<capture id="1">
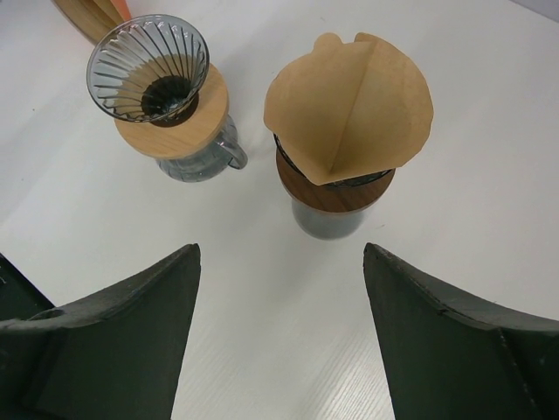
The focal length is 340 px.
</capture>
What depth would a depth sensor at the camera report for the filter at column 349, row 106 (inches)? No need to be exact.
about 10 in
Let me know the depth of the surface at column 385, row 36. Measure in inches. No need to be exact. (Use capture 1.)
about 19 in
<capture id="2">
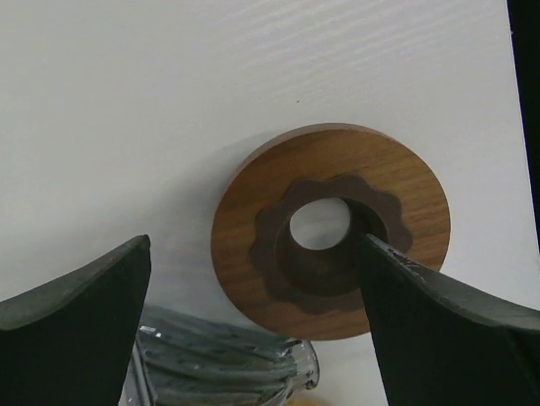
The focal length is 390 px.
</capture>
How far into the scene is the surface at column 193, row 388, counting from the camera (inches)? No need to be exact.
about 8 in
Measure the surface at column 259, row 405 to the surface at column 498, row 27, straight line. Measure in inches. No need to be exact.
about 8 in
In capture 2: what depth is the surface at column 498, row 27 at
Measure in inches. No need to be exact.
about 6 in
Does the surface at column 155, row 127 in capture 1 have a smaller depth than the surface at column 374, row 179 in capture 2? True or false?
false
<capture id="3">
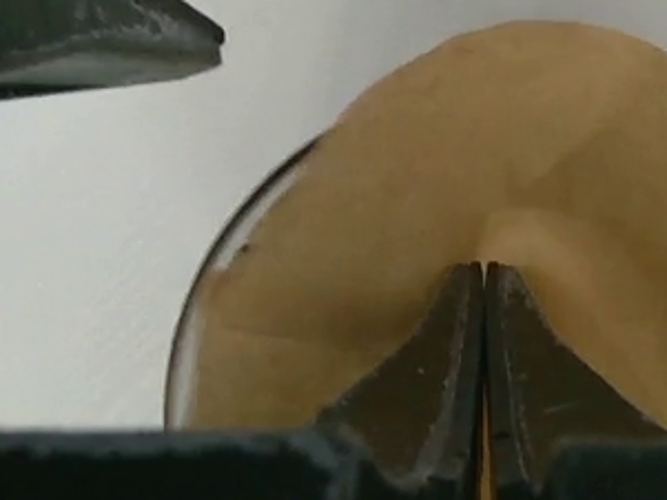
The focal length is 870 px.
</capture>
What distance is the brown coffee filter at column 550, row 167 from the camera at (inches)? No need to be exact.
about 5 in
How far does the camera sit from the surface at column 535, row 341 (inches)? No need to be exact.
about 4 in
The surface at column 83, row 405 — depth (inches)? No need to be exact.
about 13 in
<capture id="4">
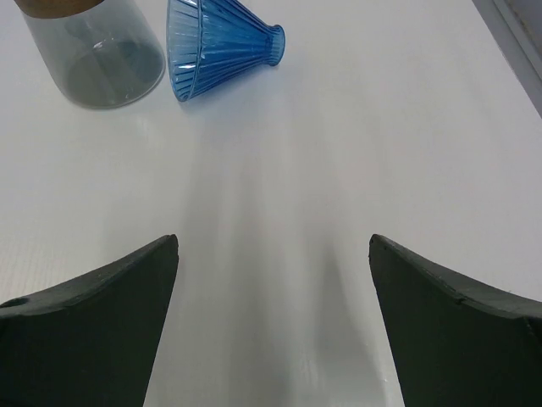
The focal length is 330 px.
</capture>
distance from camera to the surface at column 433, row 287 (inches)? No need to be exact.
about 4 in
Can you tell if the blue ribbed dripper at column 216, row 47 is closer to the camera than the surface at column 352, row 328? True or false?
false
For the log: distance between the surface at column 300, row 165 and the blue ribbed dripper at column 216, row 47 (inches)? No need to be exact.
about 4 in
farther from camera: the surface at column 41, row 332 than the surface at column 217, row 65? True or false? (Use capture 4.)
false
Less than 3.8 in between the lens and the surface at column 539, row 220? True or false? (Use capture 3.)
false
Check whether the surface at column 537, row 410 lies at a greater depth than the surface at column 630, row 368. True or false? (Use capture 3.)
false
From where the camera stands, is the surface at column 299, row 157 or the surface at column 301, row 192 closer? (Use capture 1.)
the surface at column 299, row 157
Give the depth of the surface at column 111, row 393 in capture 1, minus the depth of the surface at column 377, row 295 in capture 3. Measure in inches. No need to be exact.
-2 in
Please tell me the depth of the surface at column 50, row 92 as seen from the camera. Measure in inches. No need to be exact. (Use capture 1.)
about 19 in
